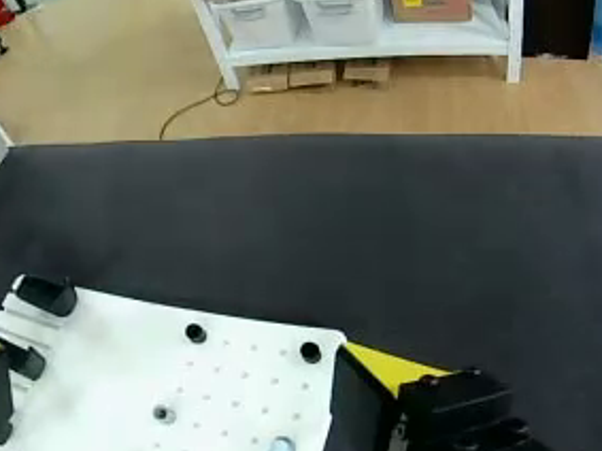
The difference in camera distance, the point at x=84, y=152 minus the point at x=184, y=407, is 204 millimetres.
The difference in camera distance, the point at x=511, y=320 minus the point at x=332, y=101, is -1368 millimetres.
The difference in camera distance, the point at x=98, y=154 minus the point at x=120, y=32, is -1993 millimetres.
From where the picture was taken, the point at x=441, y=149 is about 364 millimetres away.
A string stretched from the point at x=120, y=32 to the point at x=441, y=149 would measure 2669 millimetres.
